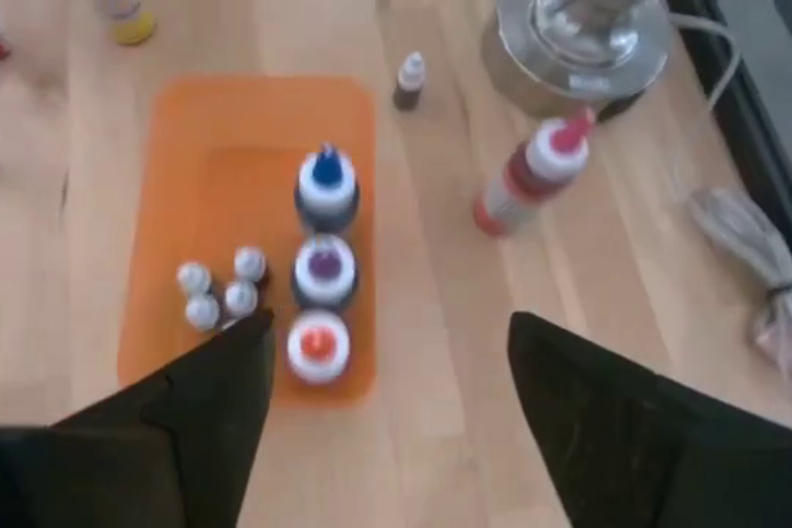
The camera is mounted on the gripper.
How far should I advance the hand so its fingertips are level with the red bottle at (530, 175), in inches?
6.4

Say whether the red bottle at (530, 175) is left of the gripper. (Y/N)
N

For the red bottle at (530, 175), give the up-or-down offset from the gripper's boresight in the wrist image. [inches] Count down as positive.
-0.5

